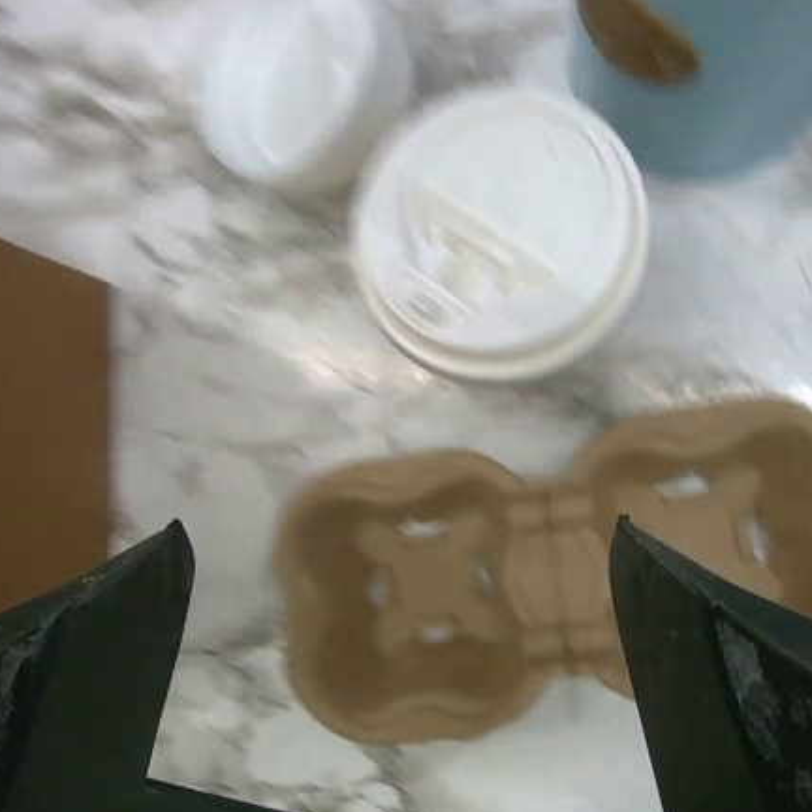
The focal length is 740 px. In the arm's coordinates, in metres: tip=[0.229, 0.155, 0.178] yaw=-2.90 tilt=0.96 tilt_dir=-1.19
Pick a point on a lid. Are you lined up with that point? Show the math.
Lid: at (500, 230)
Where the gripper would land if it went straight down: (486, 527)
Offset right in the picture ≈ 0.017 m
Offset up in the picture ≈ 0.089 m
Picture right, in the arm's axes = (cos(yaw), sin(yaw)) = (cos(-2.90), sin(-2.90)) = (-0.971, -0.239)
Picture up, in the arm's axes = (-sin(yaw), cos(yaw)) = (0.239, -0.971)
Move = offset right * picture right + offset up * picture up = 0.017 * (-0.971, -0.239) + 0.089 * (0.239, -0.971) = (0.005, -0.090) m
New position = tip + move = (0.229, 0.155) + (0.005, -0.090) = (0.234, 0.065) m
Length of the move = sqrt(0.005^2 + (-0.090)^2) = 0.090 m
Lined up (within 0.02 m)? 0.090 >= 0.02, so no
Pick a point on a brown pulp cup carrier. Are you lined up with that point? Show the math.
Brown pulp cup carrier: at (446, 587)
Where the gripper would land if it went straight down: (486, 527)
Offset right in the picture ≈ -0.020 m
Offset up in the picture ≈ -0.025 m
Picture right, in the arm's axes = (cos(yaw), sin(yaw)) = (cos(-2.90), sin(-2.90)) = (-0.971, -0.239)
Picture up, in the arm's axes = (-sin(yaw), cos(yaw)) = (0.239, -0.971)
Move = offset right * picture right + offset up * picture up = -0.020 * (-0.971, -0.239) + (-0.025) * (0.239, -0.971) = (0.013, 0.029) m
New position = tip + move = (0.229, 0.155) + (0.013, 0.029) = (0.242, 0.184) m
Length of the move = sqrt(0.013^2 + 0.029^2) = 0.032 m
Lined up (within 0.02 m)? 0.032 >= 0.02, so no
